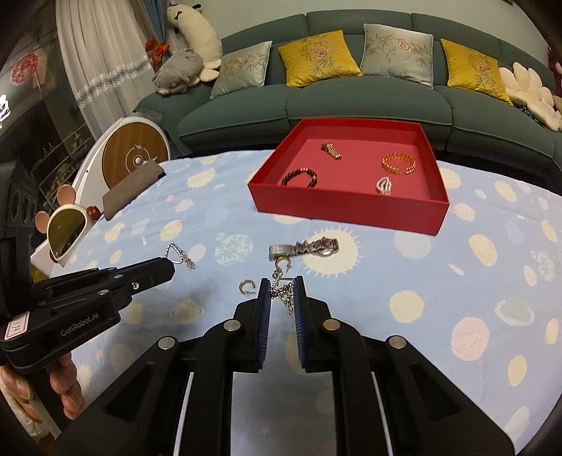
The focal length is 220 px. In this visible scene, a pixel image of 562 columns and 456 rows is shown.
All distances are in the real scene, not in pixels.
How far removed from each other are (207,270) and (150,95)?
140.3cm

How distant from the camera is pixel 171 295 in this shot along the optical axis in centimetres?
23.3

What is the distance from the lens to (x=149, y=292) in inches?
9.50

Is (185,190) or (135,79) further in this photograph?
(135,79)

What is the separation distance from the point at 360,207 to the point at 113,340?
0.356m

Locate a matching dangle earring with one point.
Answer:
(285, 293)

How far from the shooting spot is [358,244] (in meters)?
0.227

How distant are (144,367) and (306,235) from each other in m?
0.220

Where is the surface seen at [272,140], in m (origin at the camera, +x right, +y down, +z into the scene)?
(-0.042, -0.422, 0.995)

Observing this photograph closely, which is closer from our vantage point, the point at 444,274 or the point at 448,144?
the point at 444,274

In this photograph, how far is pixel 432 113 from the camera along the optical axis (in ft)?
1.929

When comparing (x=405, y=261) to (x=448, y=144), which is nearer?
(x=405, y=261)

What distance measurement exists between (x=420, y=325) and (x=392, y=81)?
1057 mm

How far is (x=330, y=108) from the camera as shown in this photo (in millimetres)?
747

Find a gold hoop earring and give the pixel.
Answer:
(248,288)

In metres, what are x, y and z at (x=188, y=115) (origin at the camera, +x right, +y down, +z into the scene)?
(-0.551, -0.663, 1.076)

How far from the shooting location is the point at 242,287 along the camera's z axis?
0.223 m

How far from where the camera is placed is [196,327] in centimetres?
19.8

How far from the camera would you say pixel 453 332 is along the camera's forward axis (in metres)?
0.131
